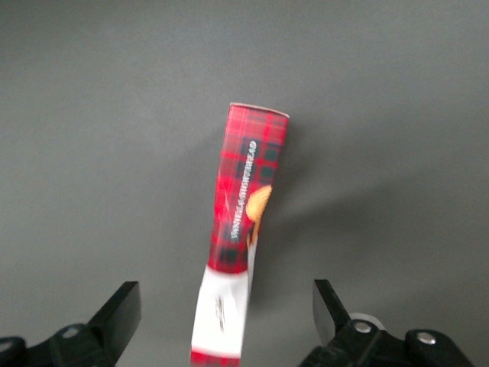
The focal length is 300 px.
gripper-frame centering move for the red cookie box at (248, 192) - 0.014m to the right, 0.040m up.
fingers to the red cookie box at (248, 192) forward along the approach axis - 0.055m.
